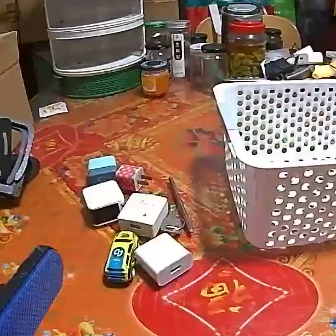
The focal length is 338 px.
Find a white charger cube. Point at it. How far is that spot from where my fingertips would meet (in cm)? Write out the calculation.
Where the fingertips would meet: pixel (204, 238), depth ≈ 13.1 cm
White charger cube: pixel (163, 259), depth ≈ 31.6 cm
Forward = object depth - fingertip depth = 31.6 - 13.1 = 18.5 cm
Right of the fingertips ≈ -4.0 cm
Down from the fingertips ≈ 7.1 cm
Total distance = sqrt(forward^2 + right^2 + down^2) = sqrt(18.5^2 + (-4.0)^2 + 7.1^2) = 20.2 cm
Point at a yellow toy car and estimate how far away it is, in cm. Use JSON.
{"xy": [122, 258], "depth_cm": 31.7}
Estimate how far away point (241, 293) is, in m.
0.311
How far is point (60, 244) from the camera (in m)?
0.367
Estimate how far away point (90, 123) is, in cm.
64.5
